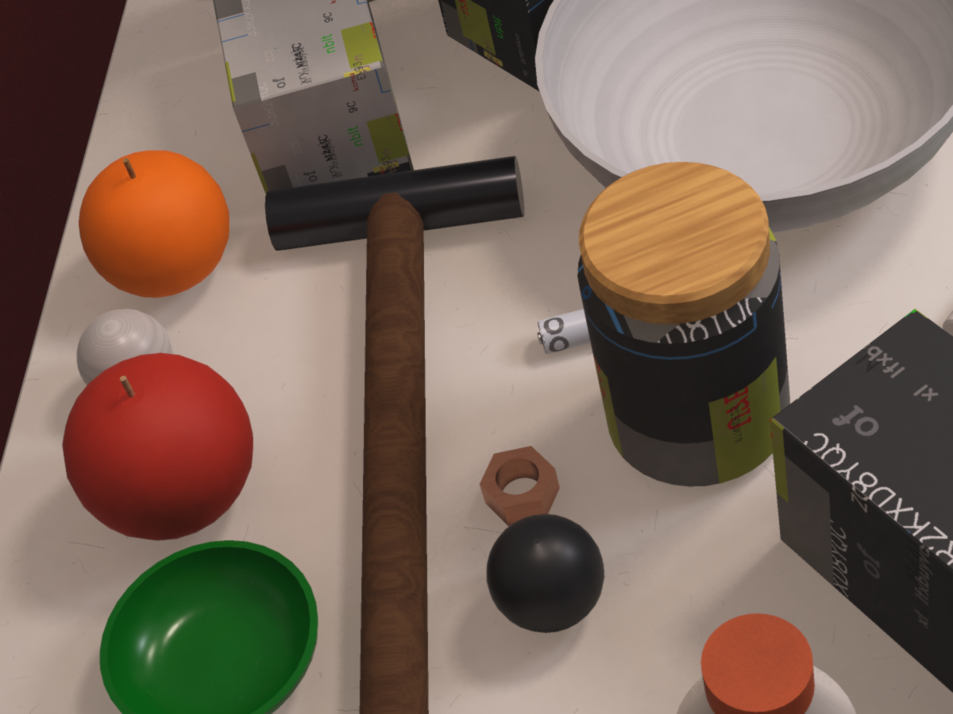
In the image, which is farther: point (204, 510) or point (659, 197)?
point (204, 510)

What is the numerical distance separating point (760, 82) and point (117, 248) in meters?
0.293

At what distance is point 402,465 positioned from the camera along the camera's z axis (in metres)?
0.720

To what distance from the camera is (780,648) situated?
1.670ft

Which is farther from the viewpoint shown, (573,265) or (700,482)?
(573,265)

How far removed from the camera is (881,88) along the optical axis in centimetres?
82.1

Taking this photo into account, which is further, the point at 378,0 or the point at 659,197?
the point at 378,0

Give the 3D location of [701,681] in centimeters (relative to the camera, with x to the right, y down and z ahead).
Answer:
(6.5, 9.3, 54.1)

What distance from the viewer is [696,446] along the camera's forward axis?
0.692 metres

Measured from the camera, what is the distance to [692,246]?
0.644 metres

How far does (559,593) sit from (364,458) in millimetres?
109

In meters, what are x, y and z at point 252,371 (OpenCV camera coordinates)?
(-0.094, 0.006, 0.794)

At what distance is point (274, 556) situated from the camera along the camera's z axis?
707mm

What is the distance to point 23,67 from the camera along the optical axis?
2.024 m

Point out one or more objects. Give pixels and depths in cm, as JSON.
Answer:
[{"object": "bowl", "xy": [210, 633], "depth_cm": 71.2}, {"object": "jar", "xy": [685, 321], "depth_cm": 64.0}]

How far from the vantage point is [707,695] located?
1.685 ft

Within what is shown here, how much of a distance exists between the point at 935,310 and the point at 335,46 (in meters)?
0.276

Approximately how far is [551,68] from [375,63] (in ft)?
0.249
